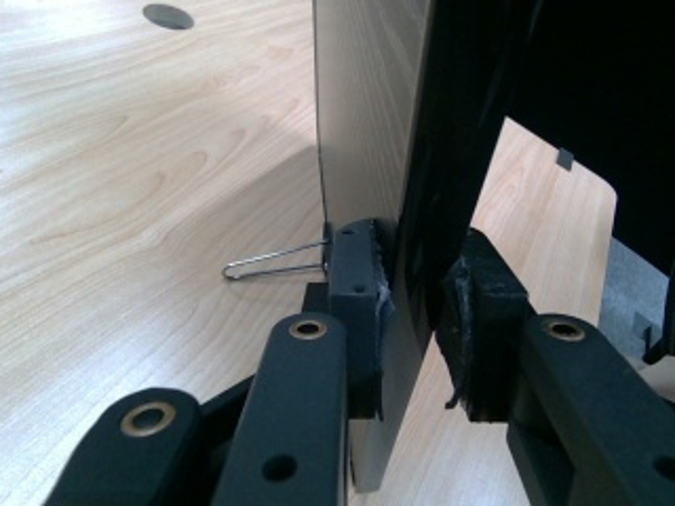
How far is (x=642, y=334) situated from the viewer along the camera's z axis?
56.54 inches

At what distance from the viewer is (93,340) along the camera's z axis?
249 mm

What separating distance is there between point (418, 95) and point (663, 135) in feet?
4.012

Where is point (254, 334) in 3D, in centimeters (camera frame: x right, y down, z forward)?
(-5.0, 4.9, 28.1)

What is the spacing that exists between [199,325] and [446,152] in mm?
230

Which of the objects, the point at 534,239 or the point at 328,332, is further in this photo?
the point at 534,239

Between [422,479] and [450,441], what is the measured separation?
0.032 meters

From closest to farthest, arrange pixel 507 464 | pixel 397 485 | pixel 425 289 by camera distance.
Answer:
pixel 425 289 → pixel 397 485 → pixel 507 464

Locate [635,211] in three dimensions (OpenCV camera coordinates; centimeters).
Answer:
(79.1, -10.9, 116.6)

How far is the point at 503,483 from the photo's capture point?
10.68 inches

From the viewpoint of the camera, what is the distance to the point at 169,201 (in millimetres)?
325

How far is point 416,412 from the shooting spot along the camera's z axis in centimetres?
28.3

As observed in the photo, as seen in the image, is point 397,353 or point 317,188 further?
point 317,188

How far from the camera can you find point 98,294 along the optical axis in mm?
266

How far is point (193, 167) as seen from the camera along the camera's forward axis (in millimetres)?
353

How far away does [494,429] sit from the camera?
0.293m

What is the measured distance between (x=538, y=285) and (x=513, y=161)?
190mm
